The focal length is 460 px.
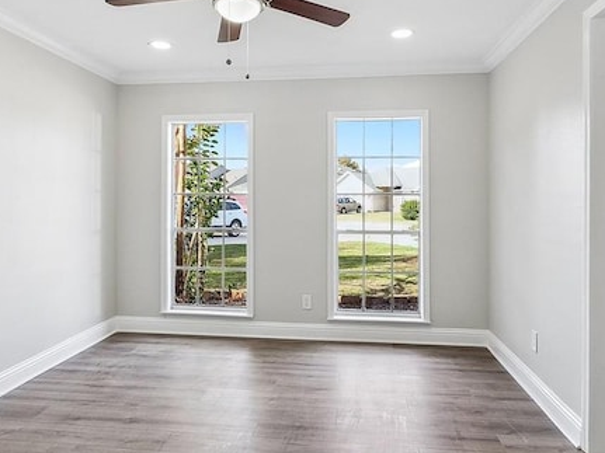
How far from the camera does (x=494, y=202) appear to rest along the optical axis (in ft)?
13.1

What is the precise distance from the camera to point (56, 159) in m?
3.68

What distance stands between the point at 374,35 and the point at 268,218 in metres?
1.91

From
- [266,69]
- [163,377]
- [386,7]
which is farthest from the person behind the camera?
[266,69]

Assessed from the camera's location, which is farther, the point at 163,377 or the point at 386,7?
the point at 163,377

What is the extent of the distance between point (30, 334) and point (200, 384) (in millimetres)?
1342

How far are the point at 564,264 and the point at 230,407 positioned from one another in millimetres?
2208

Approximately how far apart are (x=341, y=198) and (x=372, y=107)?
922 millimetres

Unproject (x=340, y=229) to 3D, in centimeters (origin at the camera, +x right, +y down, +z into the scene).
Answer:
(37, 2, 447)

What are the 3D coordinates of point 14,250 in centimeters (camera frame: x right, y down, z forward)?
(-204, 16, 327)

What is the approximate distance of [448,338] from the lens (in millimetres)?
4279

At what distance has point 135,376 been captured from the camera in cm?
351

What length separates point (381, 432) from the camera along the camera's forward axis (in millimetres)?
2658

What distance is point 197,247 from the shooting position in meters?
4.75

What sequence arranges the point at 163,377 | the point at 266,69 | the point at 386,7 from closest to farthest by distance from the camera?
1. the point at 386,7
2. the point at 163,377
3. the point at 266,69

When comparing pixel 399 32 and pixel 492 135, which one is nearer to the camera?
pixel 399 32

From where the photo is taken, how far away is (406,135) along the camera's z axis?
171 inches

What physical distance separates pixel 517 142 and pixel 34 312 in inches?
152

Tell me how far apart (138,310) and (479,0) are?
4.01m

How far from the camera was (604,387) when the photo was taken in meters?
2.36

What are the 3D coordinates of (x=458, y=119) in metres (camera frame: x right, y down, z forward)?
(1.43, -0.99, 4.15)

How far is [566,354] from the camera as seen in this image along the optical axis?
2658mm

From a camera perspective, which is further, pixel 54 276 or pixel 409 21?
pixel 54 276
